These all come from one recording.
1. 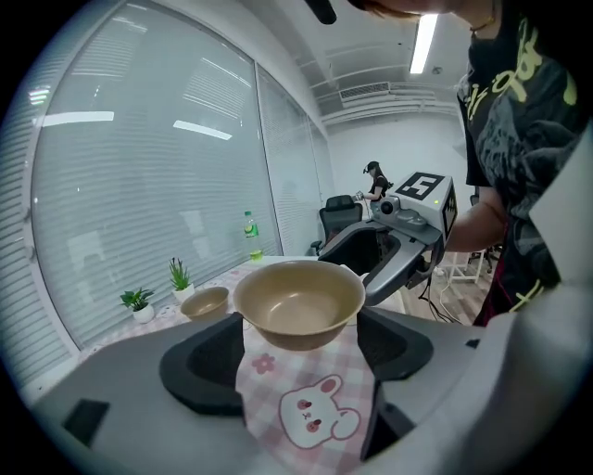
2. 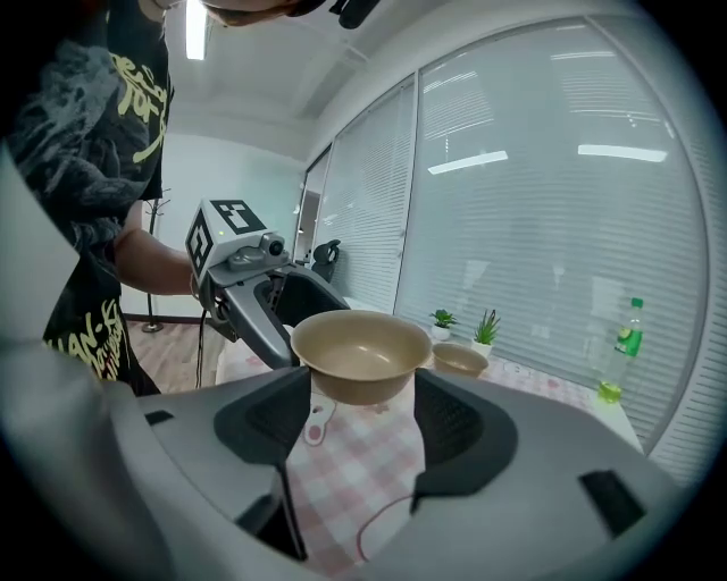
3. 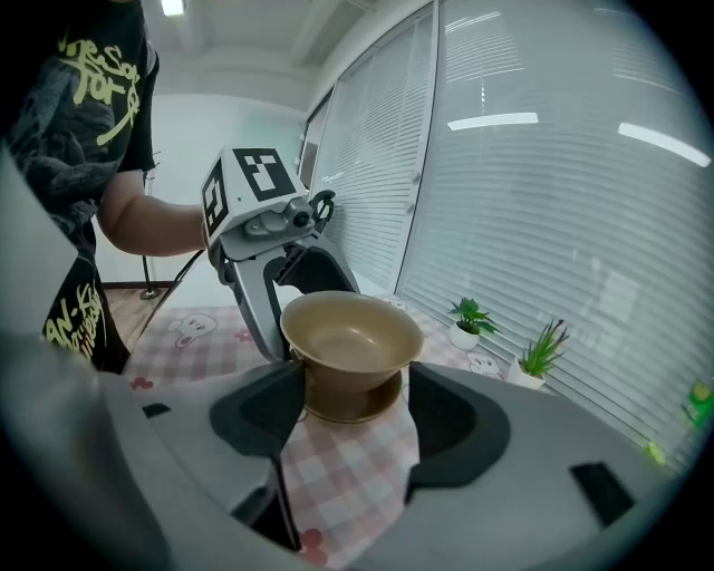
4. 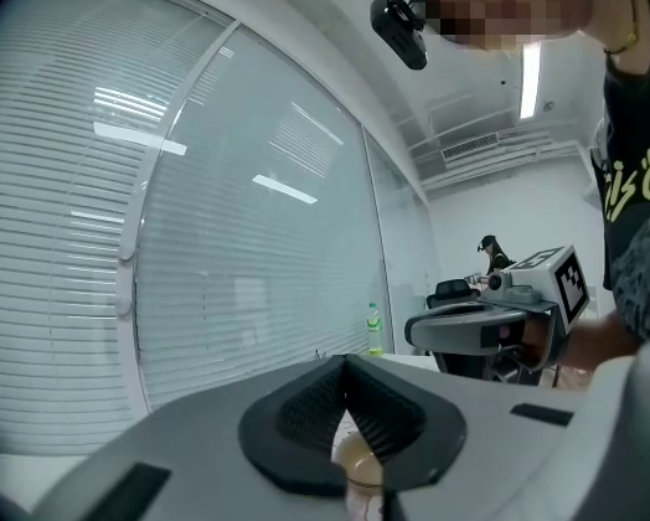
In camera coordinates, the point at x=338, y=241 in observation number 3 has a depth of 929 mm.
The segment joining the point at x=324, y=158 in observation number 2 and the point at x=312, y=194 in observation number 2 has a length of 584 mm.
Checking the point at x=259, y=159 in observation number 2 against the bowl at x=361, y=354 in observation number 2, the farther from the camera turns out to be the point at x=259, y=159 in observation number 2.
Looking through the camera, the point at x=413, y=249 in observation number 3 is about 509 mm away.
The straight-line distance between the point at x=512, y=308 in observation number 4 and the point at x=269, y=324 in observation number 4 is 531 mm.
